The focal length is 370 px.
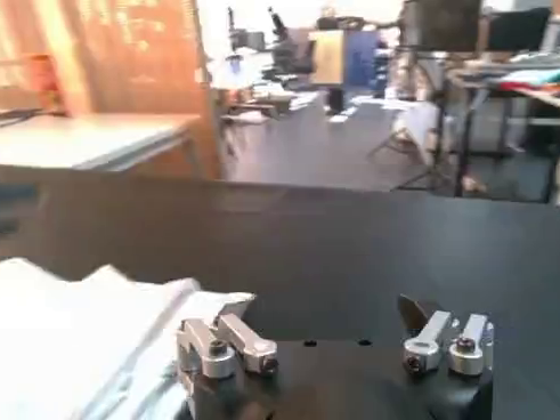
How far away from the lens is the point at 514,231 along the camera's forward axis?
1.491ft

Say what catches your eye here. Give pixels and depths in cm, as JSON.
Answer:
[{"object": "shirt", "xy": [48, 330], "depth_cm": 32.0}]

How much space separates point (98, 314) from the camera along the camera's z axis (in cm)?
33.2

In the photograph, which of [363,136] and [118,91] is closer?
[118,91]

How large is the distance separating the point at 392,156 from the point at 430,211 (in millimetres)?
3032

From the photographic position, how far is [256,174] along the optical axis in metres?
3.25

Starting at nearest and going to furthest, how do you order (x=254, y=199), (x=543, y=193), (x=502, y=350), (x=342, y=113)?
1. (x=502, y=350)
2. (x=254, y=199)
3. (x=543, y=193)
4. (x=342, y=113)

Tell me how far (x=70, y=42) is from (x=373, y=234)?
1.55 m

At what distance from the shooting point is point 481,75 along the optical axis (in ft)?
7.25

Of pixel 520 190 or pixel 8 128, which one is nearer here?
pixel 8 128

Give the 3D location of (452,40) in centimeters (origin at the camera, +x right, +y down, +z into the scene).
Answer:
(91.8, -90.2, 191.0)

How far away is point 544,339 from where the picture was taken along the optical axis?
0.29 m

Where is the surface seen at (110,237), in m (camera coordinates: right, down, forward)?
(-0.228, 0.038, 0.520)

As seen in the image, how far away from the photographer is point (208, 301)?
344 mm

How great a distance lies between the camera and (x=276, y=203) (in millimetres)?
582

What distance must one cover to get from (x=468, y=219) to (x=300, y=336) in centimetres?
30.7

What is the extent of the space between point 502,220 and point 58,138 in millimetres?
1117

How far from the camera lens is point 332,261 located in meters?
0.43
